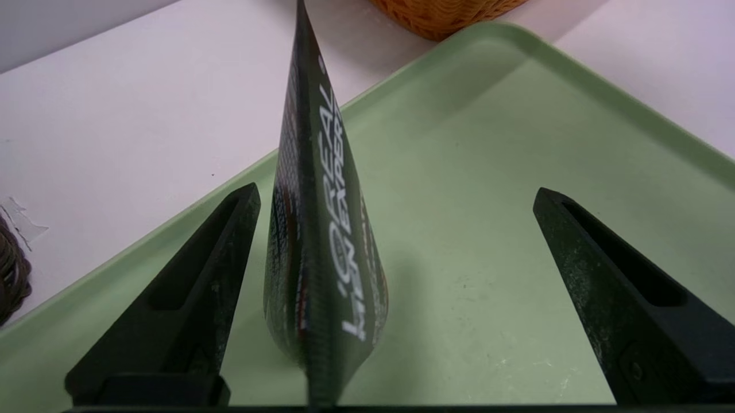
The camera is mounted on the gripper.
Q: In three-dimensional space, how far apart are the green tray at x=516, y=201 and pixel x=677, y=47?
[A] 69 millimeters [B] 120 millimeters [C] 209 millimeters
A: C
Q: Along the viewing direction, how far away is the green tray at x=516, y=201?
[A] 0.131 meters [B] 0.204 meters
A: B
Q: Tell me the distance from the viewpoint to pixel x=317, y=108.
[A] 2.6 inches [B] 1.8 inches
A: A
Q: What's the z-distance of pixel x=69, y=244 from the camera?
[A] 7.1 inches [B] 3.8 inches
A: A
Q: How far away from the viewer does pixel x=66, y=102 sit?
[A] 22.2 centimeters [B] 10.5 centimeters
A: A
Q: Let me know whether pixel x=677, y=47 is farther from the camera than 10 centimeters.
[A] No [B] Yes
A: B
